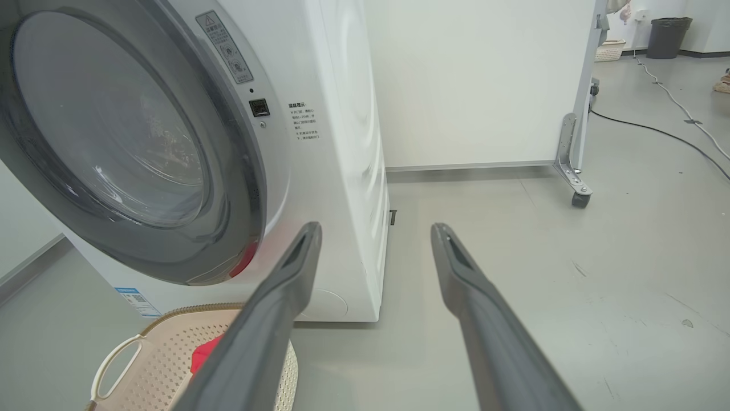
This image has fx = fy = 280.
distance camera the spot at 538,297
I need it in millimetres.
roughly 579 mm
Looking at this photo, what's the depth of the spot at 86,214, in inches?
roughly 17.4 in
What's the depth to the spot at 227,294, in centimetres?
roughly 54.3 cm
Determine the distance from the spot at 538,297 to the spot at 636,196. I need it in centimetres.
roughly 52.8 cm
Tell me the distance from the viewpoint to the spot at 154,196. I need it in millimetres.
roughly 459 mm
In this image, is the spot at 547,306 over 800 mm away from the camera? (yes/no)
no
